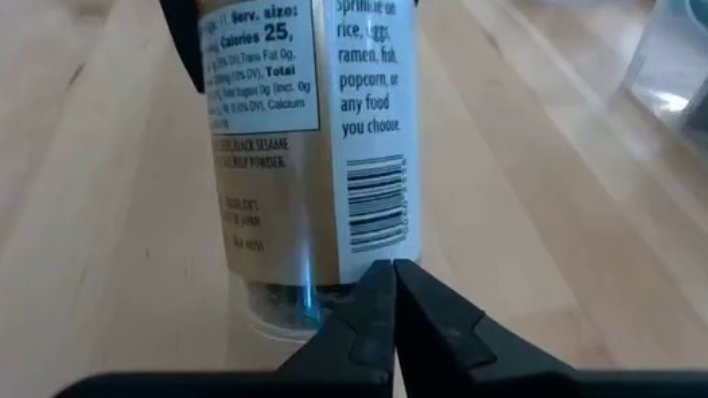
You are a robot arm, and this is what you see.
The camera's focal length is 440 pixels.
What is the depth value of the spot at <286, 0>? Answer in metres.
Around 0.098 metres.
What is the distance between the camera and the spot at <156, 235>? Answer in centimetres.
Maybe 19.7 centimetres.
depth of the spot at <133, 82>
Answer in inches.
I'd estimate 11.2 inches.
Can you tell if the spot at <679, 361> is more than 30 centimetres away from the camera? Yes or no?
no
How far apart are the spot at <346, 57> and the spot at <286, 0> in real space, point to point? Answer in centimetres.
I'd say 1.8 centimetres.
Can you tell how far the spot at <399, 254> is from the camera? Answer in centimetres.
About 11.4 centimetres from the camera.
